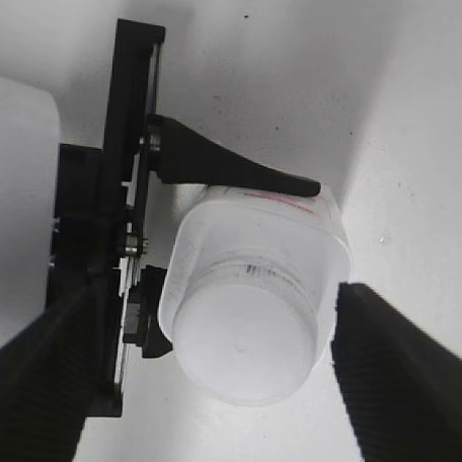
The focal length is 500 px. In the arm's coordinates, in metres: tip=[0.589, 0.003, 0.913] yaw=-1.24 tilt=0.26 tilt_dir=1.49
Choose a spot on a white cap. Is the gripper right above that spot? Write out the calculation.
White cap: pixel (243, 334)
Spot straight below the gripper: (225, 304)
Gap right in the image: about 0.005 m
Gap up in the image: about -0.008 m
Image right, in the arm's axes = (cos(yaw), sin(yaw)) = (cos(-1.24), sin(-1.24)) = (0.325, -0.946)
Image up, in the arm's axes = (-sin(yaw), cos(yaw)) = (0.946, 0.325)
Move = gap right * image right + gap up * image up = 0.005 * (0.325, -0.946) + (-0.008) * (0.946, 0.325) = (-0.006, -0.007) m
New position = tip + move = (0.589, 0.003) + (-0.006, -0.007) = (0.583, -0.004) m
Distance to move = sqrt((-0.006)^2 + (-0.007)^2) = 0.009 m
Lined up (within 0.02 m)? 0.009 < 0.02, so yes
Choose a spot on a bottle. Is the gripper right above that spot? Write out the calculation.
Bottle: pixel (261, 258)
Spot straight below the gripper: (225, 304)
Gap right in the image: about 0.007 m
Gap up in the image: about 0.008 m
Image right, in the arm's axes = (cos(yaw), sin(yaw)) = (cos(-1.24), sin(-1.24)) = (0.325, -0.946)
Image up, in the arm's axes = (-sin(yaw), cos(yaw)) = (0.946, 0.325)
Move = gap right * image right + gap up * image up = 0.007 * (0.325, -0.946) + 0.008 * (0.946, 0.325) = (0.010, -0.004) m
New position = tip + move = (0.589, 0.003) + (0.010, -0.004) = (0.599, -0.001) m
Distance to move = sqrt(0.010^2 + (-0.004)^2) = 0.011 m
Lined up (within 0.02 m)? 0.011 < 0.02, so yes
